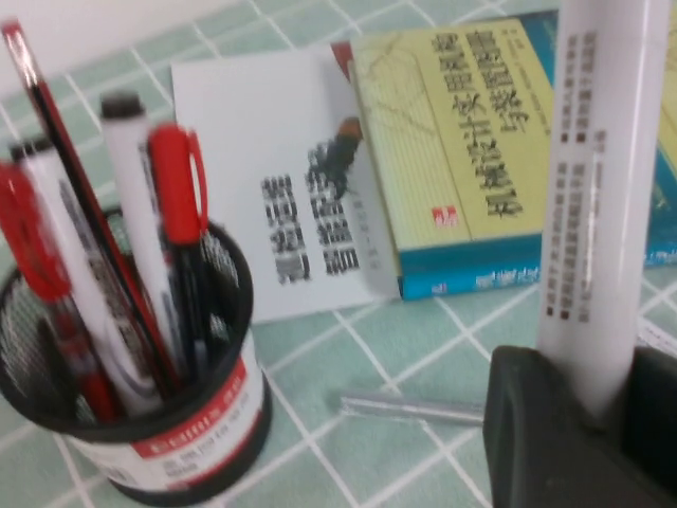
Tell me the distance between the holder near (149,424) and point (494,305). Give it in mm. 184 millimetres.
From the camera's point of view, is point (333,91) or the white pen near (598,202) farther away? Point (333,91).
So is the holder near (149,424) further from the camera than 500 millimetres, would you say? No.
